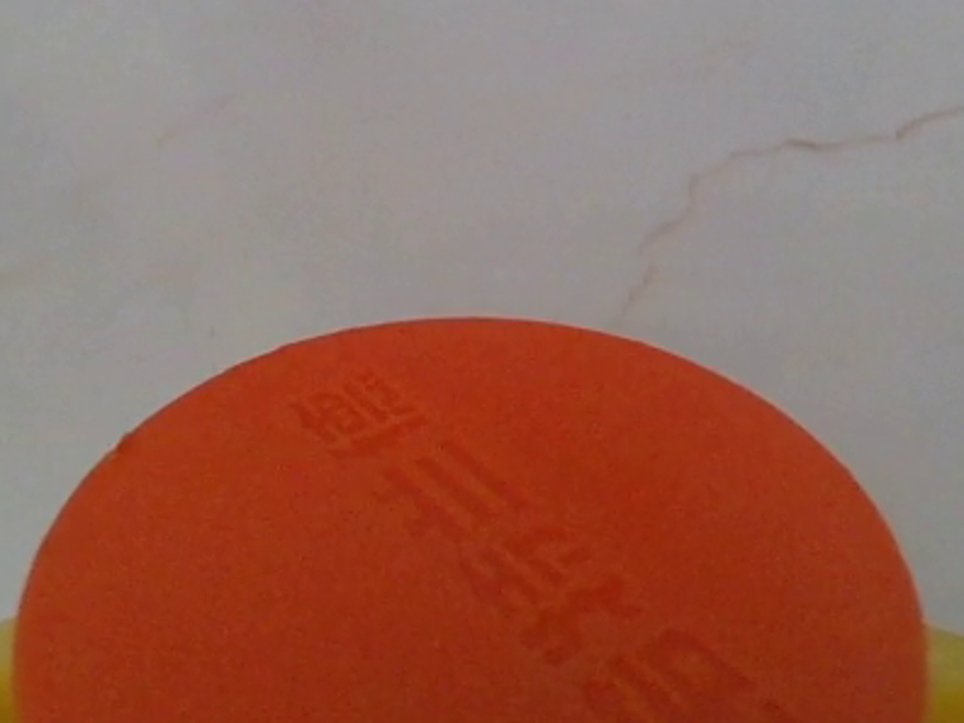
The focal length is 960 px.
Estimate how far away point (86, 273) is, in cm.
22.5
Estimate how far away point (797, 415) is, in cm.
18.8
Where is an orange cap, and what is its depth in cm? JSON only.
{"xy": [432, 592], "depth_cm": 6.3}
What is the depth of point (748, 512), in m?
0.068
